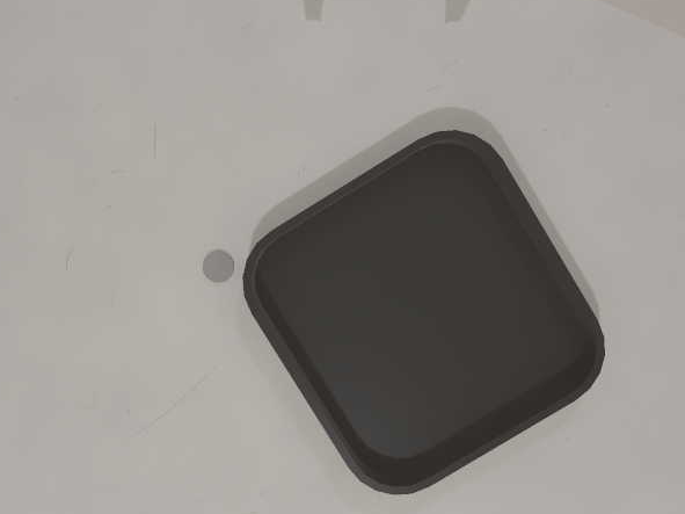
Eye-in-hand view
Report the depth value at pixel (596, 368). 0.386 m
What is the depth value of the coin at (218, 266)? 0.394 m
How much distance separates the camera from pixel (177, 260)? 0.395 m
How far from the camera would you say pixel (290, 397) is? 0.403 m
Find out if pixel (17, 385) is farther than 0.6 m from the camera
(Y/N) N
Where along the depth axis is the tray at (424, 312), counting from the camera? 0.399 m
